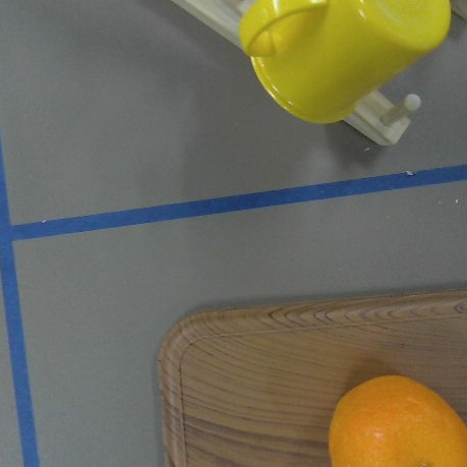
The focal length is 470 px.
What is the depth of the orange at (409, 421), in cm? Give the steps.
Actual size ≈ 6.8 cm
Edge pixels: (332, 421), (462, 421)
Size in pixels = 462 − 332 = 130 px
Distance from the camera = focal length × actual size / size in pixels = 470 × 6.8 / 130 = 24.6 cm
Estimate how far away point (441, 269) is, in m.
0.309
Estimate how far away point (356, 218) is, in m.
0.309
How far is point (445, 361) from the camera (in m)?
0.293
